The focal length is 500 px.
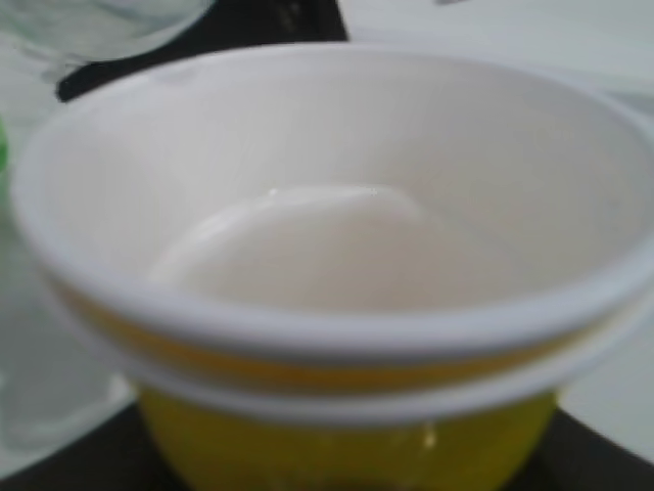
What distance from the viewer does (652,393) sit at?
0.16 meters

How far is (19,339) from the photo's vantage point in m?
0.18

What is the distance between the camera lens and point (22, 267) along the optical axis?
0.679ft

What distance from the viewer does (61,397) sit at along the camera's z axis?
0.521 ft

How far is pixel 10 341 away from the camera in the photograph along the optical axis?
0.18 metres

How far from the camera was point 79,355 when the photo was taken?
6.71 inches

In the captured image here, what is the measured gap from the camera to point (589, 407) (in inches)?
6.09
